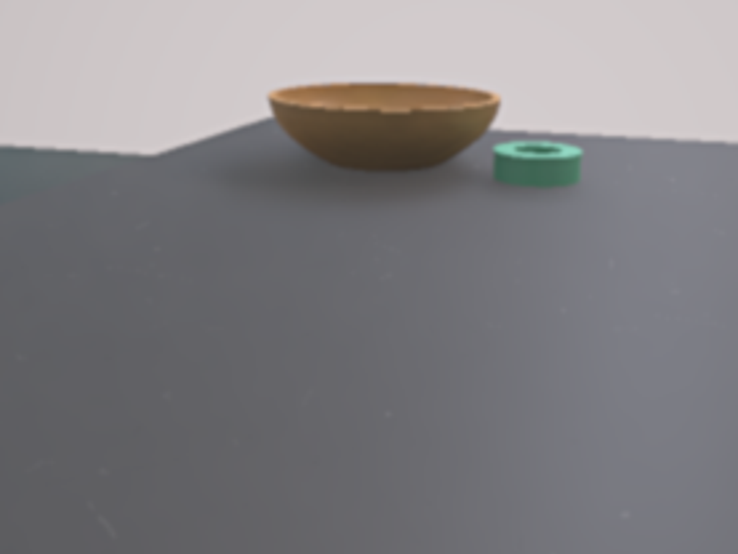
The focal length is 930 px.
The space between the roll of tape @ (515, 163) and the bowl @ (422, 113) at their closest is 1.5 cm.
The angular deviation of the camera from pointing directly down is 72 deg.
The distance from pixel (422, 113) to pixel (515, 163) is 6.7 cm.
